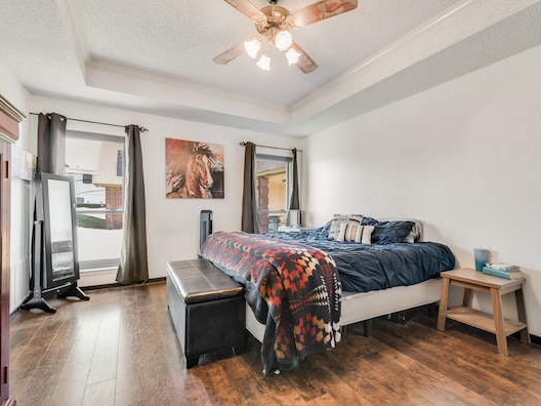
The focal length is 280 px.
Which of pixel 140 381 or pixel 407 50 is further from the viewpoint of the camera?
pixel 407 50

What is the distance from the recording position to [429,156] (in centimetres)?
313

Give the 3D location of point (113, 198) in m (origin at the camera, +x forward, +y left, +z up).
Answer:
(3.96, 2.24, 0.07)

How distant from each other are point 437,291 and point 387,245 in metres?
0.63

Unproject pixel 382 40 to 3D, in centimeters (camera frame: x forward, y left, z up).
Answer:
(268, -110, 159)

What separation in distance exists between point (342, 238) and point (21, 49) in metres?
3.64

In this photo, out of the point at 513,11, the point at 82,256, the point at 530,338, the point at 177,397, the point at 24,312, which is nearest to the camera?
the point at 177,397

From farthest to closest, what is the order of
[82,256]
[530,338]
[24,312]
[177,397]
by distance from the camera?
1. [82,256]
2. [24,312]
3. [530,338]
4. [177,397]

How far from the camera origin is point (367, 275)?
7.25 feet

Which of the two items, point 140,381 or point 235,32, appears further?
point 235,32

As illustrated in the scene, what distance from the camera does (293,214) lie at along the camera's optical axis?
5060mm

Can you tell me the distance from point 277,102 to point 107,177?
2.74m

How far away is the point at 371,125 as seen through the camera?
3.88 meters

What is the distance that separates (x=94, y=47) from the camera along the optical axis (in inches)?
111

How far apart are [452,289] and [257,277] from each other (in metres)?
2.24

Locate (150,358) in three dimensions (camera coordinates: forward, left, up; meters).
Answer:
(2.01, 0.87, -1.13)

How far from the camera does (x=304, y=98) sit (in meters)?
4.13

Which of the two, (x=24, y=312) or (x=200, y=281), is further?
(x=24, y=312)

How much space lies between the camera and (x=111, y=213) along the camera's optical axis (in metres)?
3.93

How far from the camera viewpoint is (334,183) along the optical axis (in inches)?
179

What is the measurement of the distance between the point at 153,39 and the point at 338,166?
3.04 metres

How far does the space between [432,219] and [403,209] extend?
40 centimetres

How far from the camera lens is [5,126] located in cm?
123
